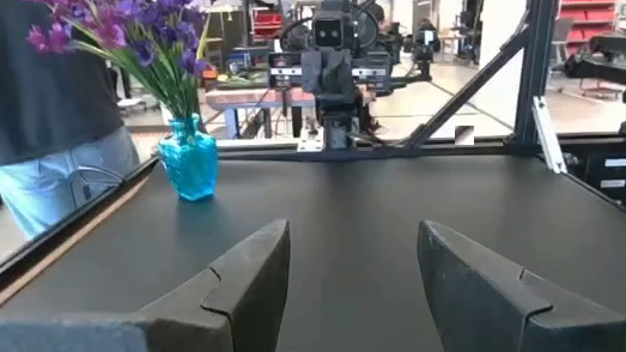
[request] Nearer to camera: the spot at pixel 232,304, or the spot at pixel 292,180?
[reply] spot at pixel 232,304
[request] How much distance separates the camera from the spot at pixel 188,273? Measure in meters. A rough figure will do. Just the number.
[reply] 0.44
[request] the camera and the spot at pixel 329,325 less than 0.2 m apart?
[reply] Nope.
